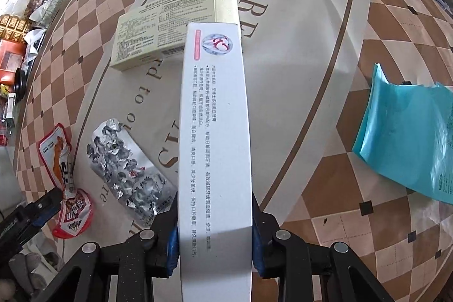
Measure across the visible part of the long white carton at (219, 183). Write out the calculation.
True size ≈ 3.6 cm
Edge pixels: (178, 183), (251, 183)
Size in the image = 251 - 178 = 73 px
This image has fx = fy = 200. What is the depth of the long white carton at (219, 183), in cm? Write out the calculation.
Distance from the camera = focal length × true size / size in the image = 200 × 3.6 / 73 = 9.9 cm
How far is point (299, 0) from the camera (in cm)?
17.0
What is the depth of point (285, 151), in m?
0.180
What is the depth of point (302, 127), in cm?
17.5
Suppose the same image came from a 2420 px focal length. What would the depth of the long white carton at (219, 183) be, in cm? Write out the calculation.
Distance from the camera = focal length × true size / size in the image = 2420 × 3.6 / 73 = 119.3 cm
